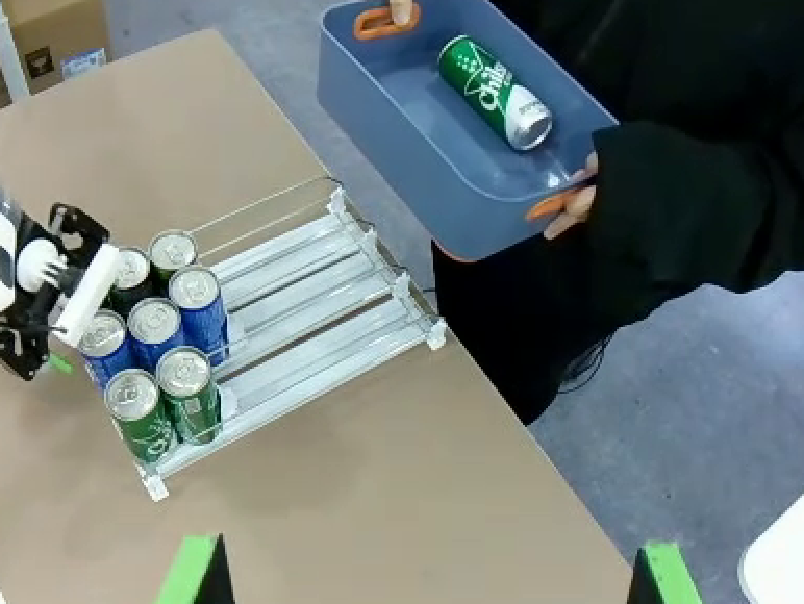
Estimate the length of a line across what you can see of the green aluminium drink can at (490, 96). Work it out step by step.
Real span ≈ 5.1 cm
Edges: (477, 110), (513, 75)
Span in the image = √((513 − 477)² + (110 − 75)²) = 50 px
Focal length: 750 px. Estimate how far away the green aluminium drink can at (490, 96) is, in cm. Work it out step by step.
Distance = focal length × real span ÷ span in the image = 750 × 5.1 ÷ 50 = 76.5 cm
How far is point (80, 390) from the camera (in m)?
0.793
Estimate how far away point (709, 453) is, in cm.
187.7
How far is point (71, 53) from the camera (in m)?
1.962
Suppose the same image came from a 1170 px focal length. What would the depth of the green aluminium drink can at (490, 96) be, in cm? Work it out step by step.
Distance = focal length × real span ÷ span in the image = 1170 × 5.1 ÷ 50 = 119.3 cm
